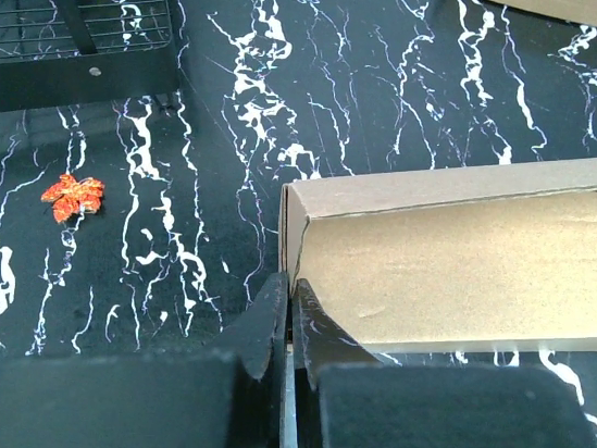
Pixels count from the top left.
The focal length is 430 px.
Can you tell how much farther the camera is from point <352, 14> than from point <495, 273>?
26.7 cm farther.
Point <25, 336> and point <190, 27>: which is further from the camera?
Probably point <190, 27>.
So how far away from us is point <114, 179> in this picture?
It's about 35.4 cm away.
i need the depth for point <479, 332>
Looks like 15.4 cm.
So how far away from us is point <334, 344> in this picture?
Roughly 8.9 cm from the viewpoint.
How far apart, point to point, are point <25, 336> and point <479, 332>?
About 31.3 cm.
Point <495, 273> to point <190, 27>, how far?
~37.1 cm
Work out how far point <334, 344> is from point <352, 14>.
41.5 cm
